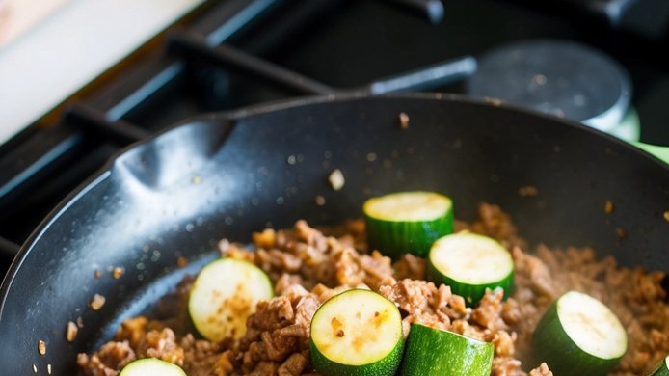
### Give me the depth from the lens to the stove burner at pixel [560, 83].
roughly 1.051 meters

